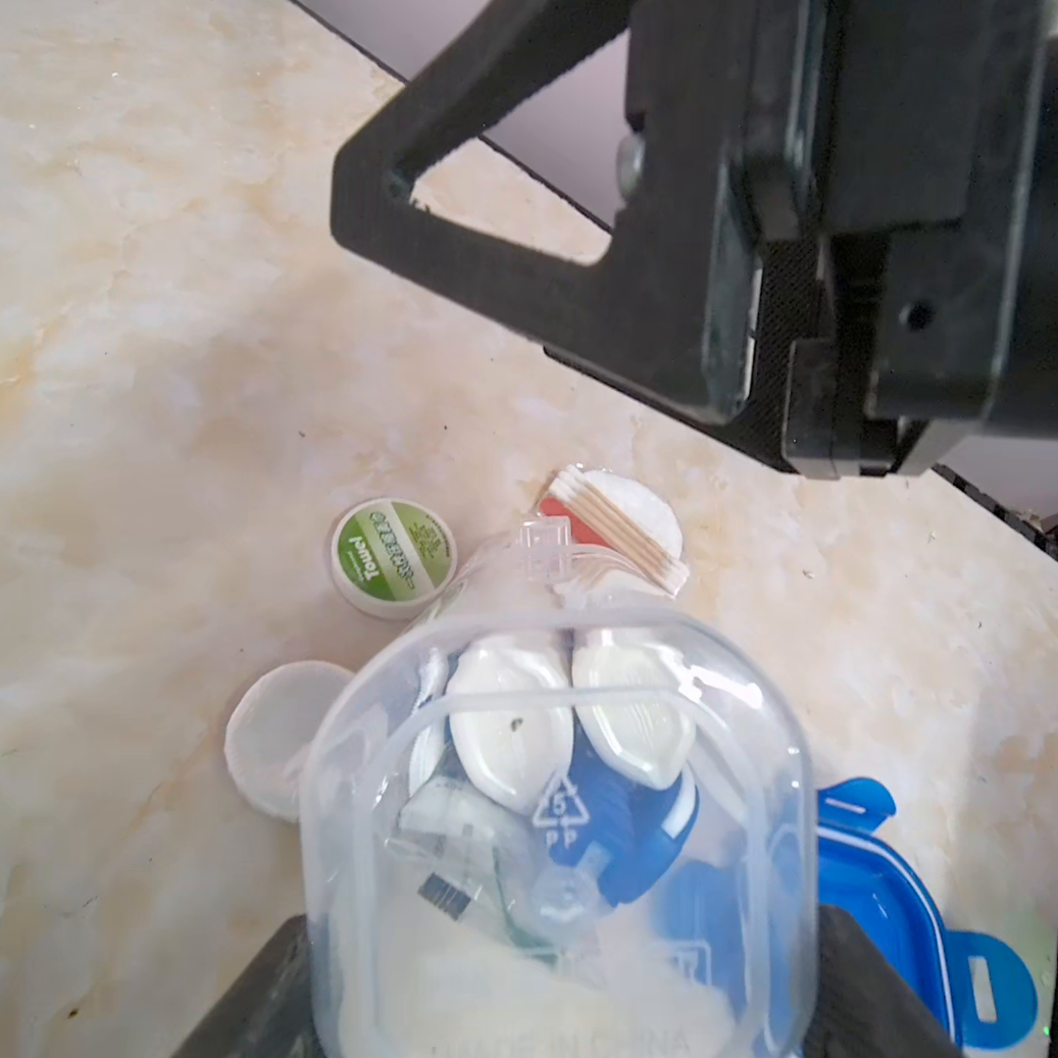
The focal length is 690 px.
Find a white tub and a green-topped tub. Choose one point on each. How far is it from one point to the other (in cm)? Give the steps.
White tub: at (279, 738), depth ≈ 21.4 cm
Green-topped tub: at (395, 556), depth ≈ 26.2 cm
Offset across the image ≈ 6.0 cm
Depth offset = 26.2 − 21.4 = 4.8 cm
Straight-line distance = √(offset across the image² + depth offset²) = √(6.0² + 4.8²) = 7.7 cm
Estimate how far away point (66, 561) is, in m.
0.224
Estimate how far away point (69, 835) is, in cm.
18.6
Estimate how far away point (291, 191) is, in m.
0.363
